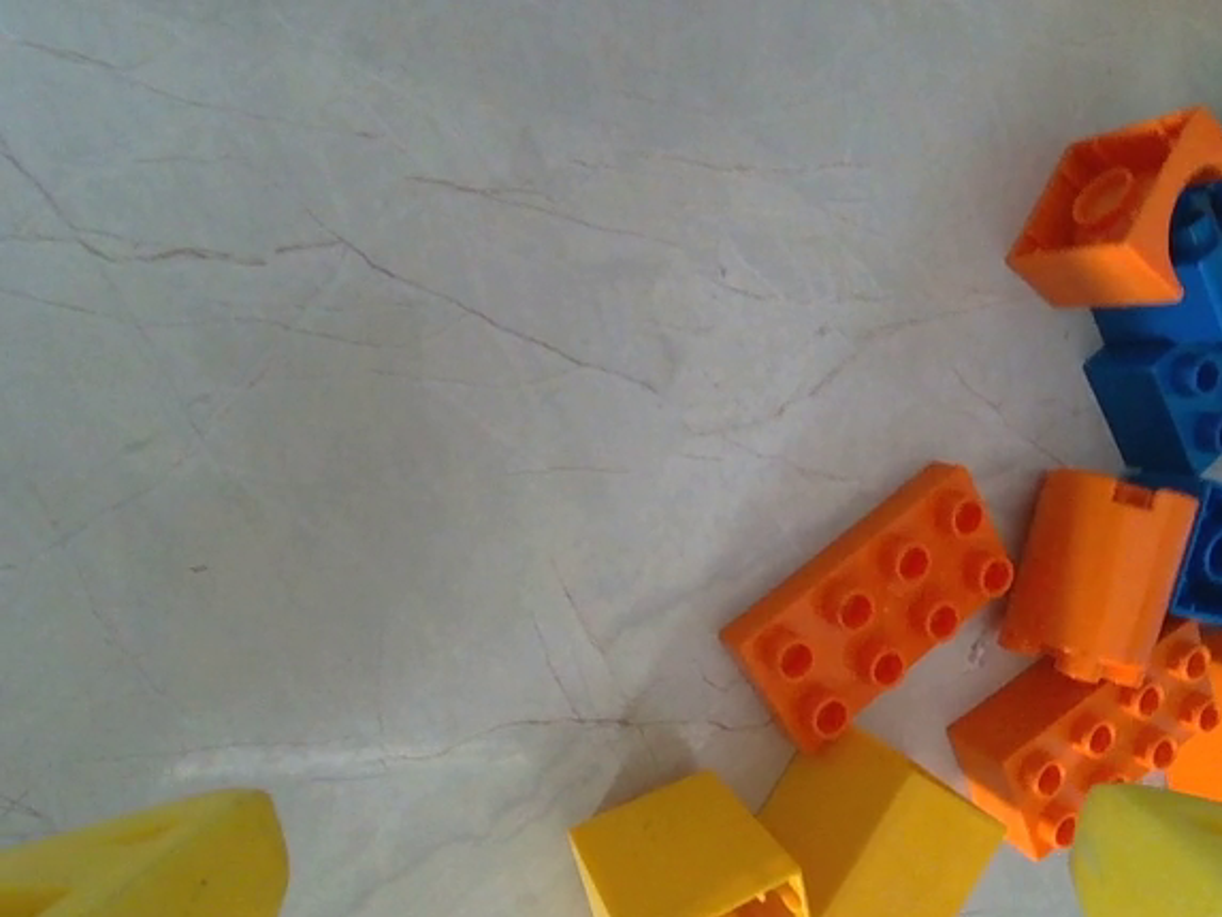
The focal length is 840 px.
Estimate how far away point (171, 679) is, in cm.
13.8
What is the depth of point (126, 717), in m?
0.136
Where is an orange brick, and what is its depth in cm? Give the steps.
Location: (892, 587)
Endpoints: (764, 694), (988, 517)
Size in the image = sqrt((988 - 764)**2 + (694 - 517)**2) = 285 px
Real size ~ 6.0 cm
Distance from the camera = focal length * real size / size in the image = 840 * 6.0 / 285 = 17.7 cm
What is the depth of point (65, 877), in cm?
7.0
